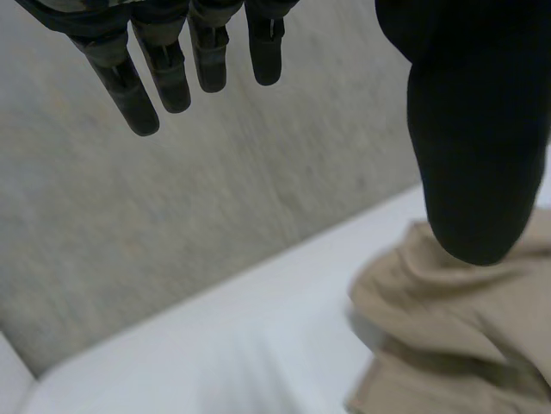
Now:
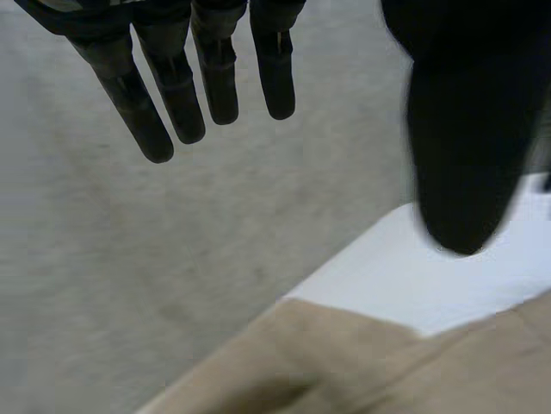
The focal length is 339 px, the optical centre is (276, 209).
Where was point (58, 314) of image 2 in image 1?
[209, 183]
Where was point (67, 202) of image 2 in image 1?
[223, 93]
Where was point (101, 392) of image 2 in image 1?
[231, 246]
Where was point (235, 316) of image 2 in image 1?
[335, 213]
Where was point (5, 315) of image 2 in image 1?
[175, 176]
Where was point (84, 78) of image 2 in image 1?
out of view
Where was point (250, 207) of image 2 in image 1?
[366, 122]
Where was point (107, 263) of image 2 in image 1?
[246, 150]
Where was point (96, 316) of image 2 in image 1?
[234, 190]
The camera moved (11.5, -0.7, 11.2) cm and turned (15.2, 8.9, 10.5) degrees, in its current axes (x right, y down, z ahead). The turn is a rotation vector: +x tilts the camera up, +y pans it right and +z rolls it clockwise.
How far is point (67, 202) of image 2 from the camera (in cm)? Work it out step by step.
Same point in image 1: (223, 93)
Lens distortion: small
Corrected for the turn = (223, 93) rotated by (-15.2, -8.9, -10.5) degrees = (159, 200)
Parallax in x = 159 − 67 = 92 px
Pixels from centre = 159 − 276 = -117 px
Depth = (focal length × move right − pixels from centre × move ahead) / parallax = (339 × 11.5 − (-117) × 11.2) / 92 = (3898.5 − (-1310.4)) / 92 = 5208.9 / 92 = 56.6 cm
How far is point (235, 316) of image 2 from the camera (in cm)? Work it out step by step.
Same point in image 1: (335, 213)
Lens distortion: small
Corrected for the turn = (335, 213) rotated by (-15.2, -8.9, -10.5) degrees = (291, 298)
Parallax in x = 291 − 235 = 56 px
Pixels from centre = 291 − 276 = 15 px
Depth = (focal length × move right − pixels from centre × move ahead) / parallax = (339 × 11.5 − 15 × 11.2) / 56 = (3898.5 − 168) / 56 = 3730.5 / 56 = 66.6 cm
